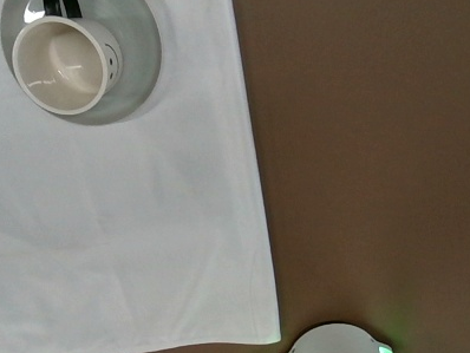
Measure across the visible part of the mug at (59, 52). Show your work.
Real span: about 10.6 cm
Edges: (21, 86), (96, 22)
Span in the image = sqrt((96 - 21)^2 + (86 - 22)^2) = 99 px
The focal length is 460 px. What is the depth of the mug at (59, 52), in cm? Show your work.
Depth = focal length * real span / span in the image = 460 * 10.6 / 99 = 49.3 cm
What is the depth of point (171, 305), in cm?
69.8
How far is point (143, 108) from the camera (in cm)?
56.9
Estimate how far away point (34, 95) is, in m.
0.490
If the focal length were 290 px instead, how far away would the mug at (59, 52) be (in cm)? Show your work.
Depth = focal length * real span / span in the image = 290 * 10.6 / 99 = 31.1 cm
